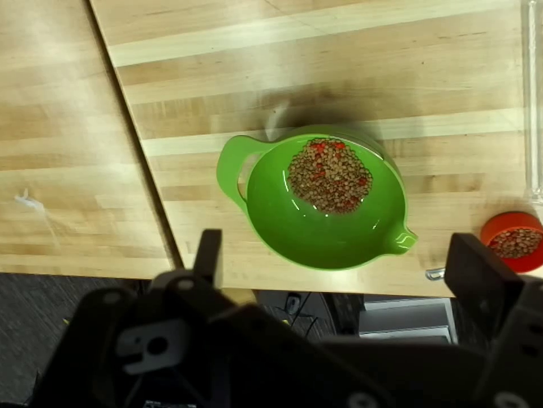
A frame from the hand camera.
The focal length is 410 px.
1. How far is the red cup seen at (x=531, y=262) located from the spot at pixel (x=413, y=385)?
53.2 cm
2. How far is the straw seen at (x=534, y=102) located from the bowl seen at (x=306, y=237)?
30.0 cm
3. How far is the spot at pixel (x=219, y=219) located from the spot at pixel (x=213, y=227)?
2.1 cm
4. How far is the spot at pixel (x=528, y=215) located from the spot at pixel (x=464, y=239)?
44.1 cm
